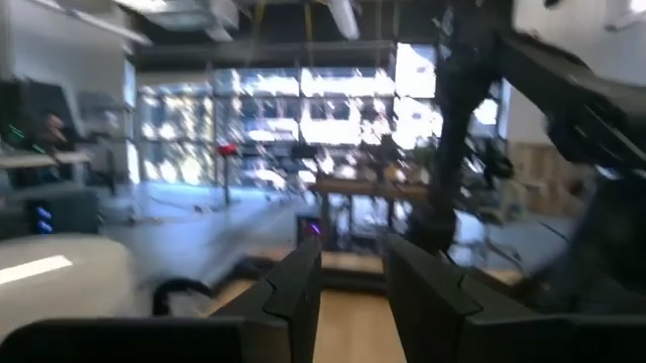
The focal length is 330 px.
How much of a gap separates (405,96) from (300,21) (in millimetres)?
1633

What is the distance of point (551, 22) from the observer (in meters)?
3.561

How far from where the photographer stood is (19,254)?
0.680 feet

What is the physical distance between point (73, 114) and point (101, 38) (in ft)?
4.000

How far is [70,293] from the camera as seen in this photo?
7.13 inches

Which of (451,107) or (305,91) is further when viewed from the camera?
(305,91)

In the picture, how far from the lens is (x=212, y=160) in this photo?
4.437 m

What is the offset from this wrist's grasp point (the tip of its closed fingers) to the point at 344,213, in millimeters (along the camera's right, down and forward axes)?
(154, 218, 2627)

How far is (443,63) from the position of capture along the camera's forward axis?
1.491 feet

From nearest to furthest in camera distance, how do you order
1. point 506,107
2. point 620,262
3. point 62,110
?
1. point 620,262
2. point 62,110
3. point 506,107

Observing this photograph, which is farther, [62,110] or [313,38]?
[313,38]

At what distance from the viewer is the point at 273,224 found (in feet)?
11.962

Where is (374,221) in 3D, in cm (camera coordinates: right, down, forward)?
(46.6, 34.1, 306.1)

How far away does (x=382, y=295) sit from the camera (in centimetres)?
60.3

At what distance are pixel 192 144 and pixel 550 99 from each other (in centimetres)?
469.6

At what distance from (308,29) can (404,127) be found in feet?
5.641

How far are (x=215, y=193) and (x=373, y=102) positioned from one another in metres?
2.421

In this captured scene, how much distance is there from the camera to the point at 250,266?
67.1 centimetres

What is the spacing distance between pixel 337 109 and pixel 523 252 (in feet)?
8.159

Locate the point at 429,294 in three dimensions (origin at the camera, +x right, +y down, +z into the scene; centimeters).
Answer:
(2.3, 2.4, 7.0)

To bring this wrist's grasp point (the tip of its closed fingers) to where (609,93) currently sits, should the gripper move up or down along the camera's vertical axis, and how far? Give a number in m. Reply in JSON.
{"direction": "up", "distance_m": 0.087}

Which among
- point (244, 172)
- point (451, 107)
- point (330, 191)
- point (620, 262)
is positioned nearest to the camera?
point (620, 262)

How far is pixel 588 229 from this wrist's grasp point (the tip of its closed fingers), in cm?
22.6

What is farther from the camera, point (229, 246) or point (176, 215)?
point (176, 215)

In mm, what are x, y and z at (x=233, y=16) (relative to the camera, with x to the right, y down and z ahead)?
(-1190, -2194, 4236)

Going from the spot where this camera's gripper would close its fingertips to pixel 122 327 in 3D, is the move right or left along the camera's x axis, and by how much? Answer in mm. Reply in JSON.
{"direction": "left", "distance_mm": 32}

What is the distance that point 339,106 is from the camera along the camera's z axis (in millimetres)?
4001
